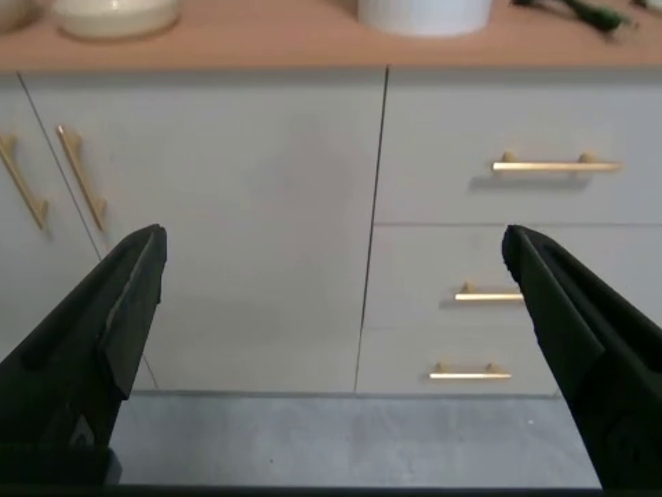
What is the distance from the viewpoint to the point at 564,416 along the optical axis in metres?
0.95

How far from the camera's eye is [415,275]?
2.114 feet

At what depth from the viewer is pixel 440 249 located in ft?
2.01

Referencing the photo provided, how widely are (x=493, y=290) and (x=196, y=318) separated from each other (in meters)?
0.45

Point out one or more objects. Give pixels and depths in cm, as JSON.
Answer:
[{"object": "drawers", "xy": [555, 164], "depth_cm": 51.2}]

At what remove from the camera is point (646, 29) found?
0.47m

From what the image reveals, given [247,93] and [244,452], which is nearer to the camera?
[247,93]

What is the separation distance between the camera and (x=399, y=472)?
2.819 ft

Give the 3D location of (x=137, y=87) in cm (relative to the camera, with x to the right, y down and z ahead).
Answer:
(-19.6, -16.2, 44.4)

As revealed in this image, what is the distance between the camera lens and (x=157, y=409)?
93.5cm

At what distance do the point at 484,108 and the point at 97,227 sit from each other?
0.49 metres

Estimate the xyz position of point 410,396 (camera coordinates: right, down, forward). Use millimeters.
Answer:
(164, 311, 959)

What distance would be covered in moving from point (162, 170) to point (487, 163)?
0.37 meters

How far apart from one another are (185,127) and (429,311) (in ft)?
1.45

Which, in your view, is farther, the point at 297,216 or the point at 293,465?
the point at 293,465

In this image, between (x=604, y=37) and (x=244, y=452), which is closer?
(x=604, y=37)

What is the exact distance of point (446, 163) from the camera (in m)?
0.52

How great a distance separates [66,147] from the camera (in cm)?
47.5
